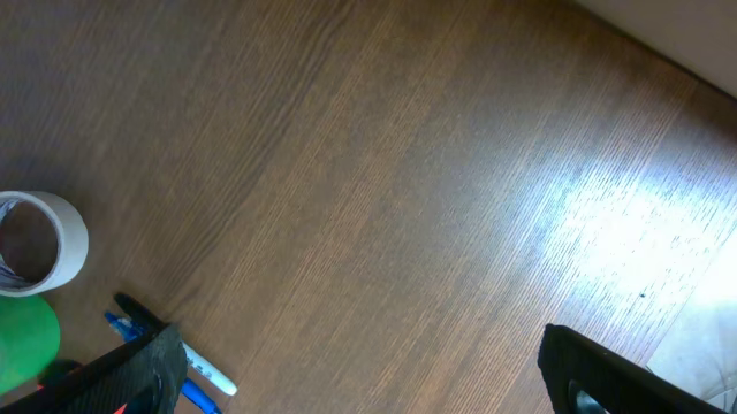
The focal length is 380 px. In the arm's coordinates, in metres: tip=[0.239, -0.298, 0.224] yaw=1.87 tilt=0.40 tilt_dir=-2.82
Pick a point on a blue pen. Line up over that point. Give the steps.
Blue pen: at (123, 326)
Going straight down, the gripper lands at: (370, 238)
Gap right in the picture ≈ -0.220 m
Gap up in the picture ≈ -0.080 m
Picture right, in the arm's axes = (cos(yaw), sin(yaw)) = (cos(1.87), sin(1.87)) = (-0.295, 0.956)
Picture up, in the arm's axes = (-sin(yaw), cos(yaw)) = (-0.956, -0.295)
Move = gap right × picture right + gap up × picture up = -0.220 × (-0.295, 0.956) + (-0.080) × (-0.956, -0.295) = (0.141, -0.187) m
Goal = tip + move = (0.239, -0.298) + (0.141, -0.187) = (0.380, -0.485) m
Length of the move = √(0.141² + (-0.187)²) = 0.234 m
Lined up already (within 0.02 m)? 0.234 ≥ 0.02, so no
